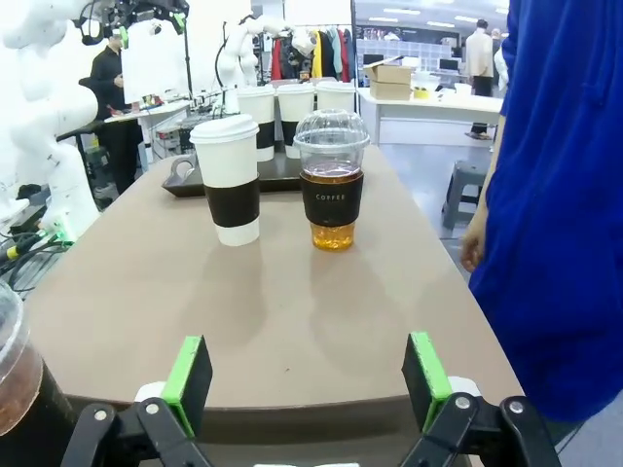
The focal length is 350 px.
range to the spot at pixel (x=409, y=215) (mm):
552
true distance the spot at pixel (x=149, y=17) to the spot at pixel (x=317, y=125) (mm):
365
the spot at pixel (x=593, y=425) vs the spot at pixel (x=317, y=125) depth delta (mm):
505
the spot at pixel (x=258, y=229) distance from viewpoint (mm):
526
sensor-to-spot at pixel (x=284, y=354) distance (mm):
314
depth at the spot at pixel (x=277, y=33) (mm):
2175
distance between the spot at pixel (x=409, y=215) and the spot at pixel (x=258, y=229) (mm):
239
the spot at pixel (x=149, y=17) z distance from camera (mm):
449
